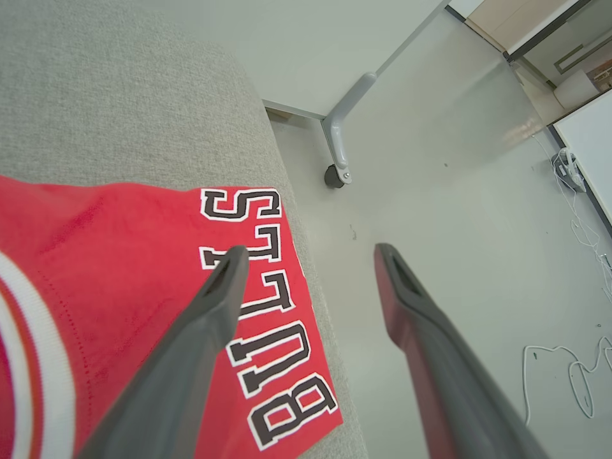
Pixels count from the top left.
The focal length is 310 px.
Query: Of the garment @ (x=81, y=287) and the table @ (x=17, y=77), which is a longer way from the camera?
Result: The table
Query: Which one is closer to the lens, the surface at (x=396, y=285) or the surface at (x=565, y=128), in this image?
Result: The surface at (x=396, y=285)
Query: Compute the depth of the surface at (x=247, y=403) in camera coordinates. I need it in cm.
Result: 15.2 centimetres
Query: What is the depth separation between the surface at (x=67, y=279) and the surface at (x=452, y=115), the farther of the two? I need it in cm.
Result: 156.5 centimetres
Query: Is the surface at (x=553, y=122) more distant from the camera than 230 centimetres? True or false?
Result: True
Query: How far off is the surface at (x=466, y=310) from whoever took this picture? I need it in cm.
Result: 107.7 centimetres
